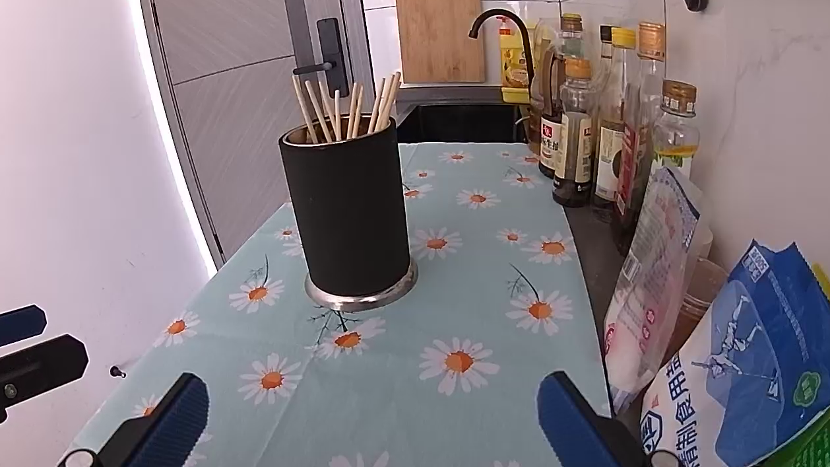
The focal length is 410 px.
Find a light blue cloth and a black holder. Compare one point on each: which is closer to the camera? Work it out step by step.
Light blue cloth: pixel (375, 464), depth ≈ 24.8 cm
Black holder: pixel (346, 186), depth ≈ 32.9 cm
Comparison: 24.8 < 32.9
Closer to the camera: light blue cloth
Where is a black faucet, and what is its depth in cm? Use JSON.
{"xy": [485, 14], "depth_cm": 83.9}
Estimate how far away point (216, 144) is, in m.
1.537
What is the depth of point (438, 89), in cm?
114.0
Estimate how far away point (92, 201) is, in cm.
125.3
